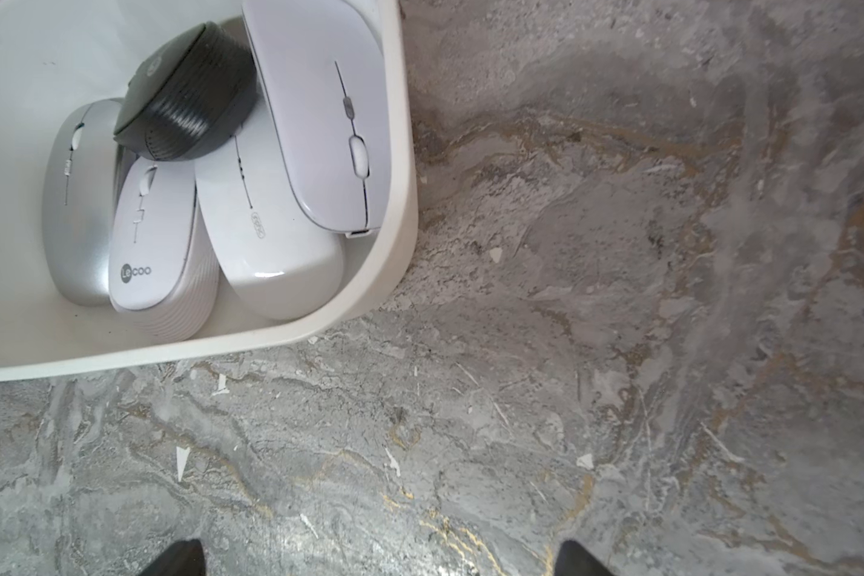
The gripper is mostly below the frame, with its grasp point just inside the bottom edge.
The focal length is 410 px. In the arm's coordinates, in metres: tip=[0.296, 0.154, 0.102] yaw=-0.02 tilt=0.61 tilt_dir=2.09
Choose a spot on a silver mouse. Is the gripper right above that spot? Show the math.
Silver mouse: pixel (89, 162)
Where the gripper would land: (451, 462)
Offset right in the picture: about -0.201 m
Offset up in the picture: about 0.146 m
Picture right, in the arm's axes = (cos(yaw), sin(yaw)) = (cos(-0.02), sin(-0.02)) = (1.000, -0.020)
Picture up, in the arm's axes = (-sin(yaw), cos(yaw)) = (0.020, 1.000)
Move = offset right * picture right + offset up * picture up = -0.201 * (1.000, -0.020) + 0.146 * (0.020, 1.000) = (-0.198, 0.150) m
New position = tip + move = (0.296, 0.154) + (-0.198, 0.150) = (0.098, 0.304) m
Distance to move = sqrt((-0.198)^2 + 0.150^2) = 0.248 m
Lined up (within 0.02 m)? 0.248 >= 0.02, so no
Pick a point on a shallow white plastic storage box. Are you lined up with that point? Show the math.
Shallow white plastic storage box: pixel (48, 51)
Where the gripper would land: (451, 462)
Offset right in the picture: about -0.194 m
Offset up in the picture: about 0.187 m
Picture right, in the arm's axes = (cos(yaw), sin(yaw)) = (cos(-0.02), sin(-0.02)) = (1.000, -0.020)
Picture up, in the arm's axes = (-sin(yaw), cos(yaw)) = (0.020, 1.000)
Move = offset right * picture right + offset up * picture up = -0.194 * (1.000, -0.020) + 0.187 * (0.020, 1.000) = (-0.190, 0.191) m
New position = tip + move = (0.296, 0.154) + (-0.190, 0.191) = (0.106, 0.345) m
Distance to move = sqrt((-0.190)^2 + 0.191^2) = 0.269 m
Lined up (within 0.02 m)? 0.269 >= 0.02, so no
